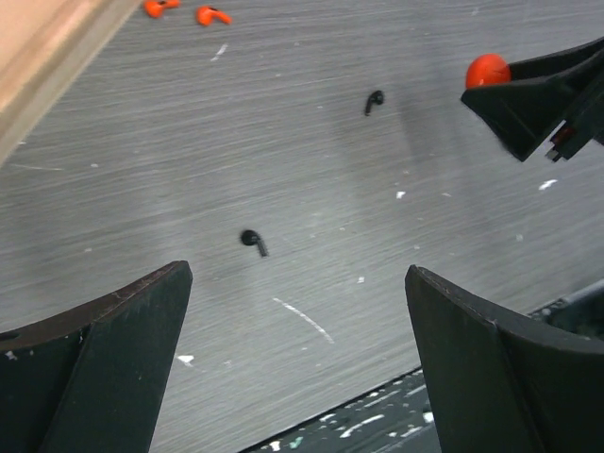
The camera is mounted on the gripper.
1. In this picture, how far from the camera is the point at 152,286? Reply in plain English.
The camera is 11.3 centimetres from the point at 152,286.
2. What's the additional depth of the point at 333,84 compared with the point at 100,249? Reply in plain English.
by 8.4 centimetres
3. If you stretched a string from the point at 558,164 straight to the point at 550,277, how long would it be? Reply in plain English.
My estimate is 15.6 centimetres.
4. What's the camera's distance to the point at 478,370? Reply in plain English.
It's roughly 8.8 centimetres from the lens.
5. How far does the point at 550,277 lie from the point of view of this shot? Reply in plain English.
48.5 centimetres, roughly.
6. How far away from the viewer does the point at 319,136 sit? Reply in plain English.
Depth: 38.8 centimetres.
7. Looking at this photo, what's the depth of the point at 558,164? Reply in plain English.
Maybe 50.4 centimetres.
